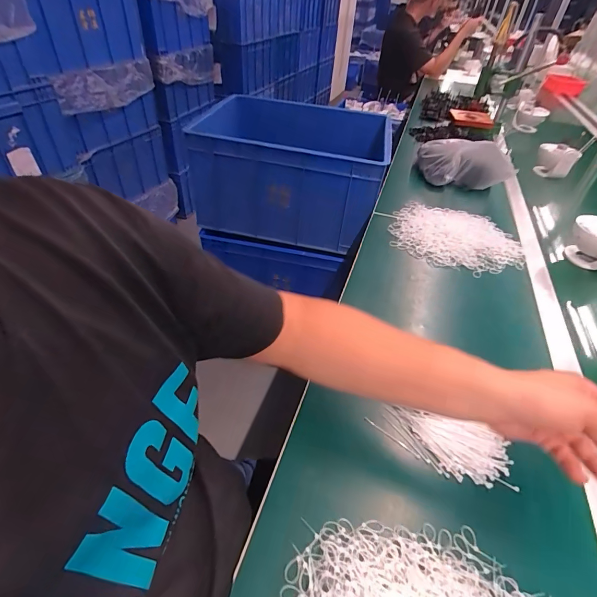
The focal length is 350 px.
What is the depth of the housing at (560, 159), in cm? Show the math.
Endpoints: (537, 155), (582, 155)
Real size: about 14.5 cm
Size in the image = 582 - 537 = 45 px
Depth = focal length * real size / size in the image = 350 * 14.5 / 45 = 112.8 cm
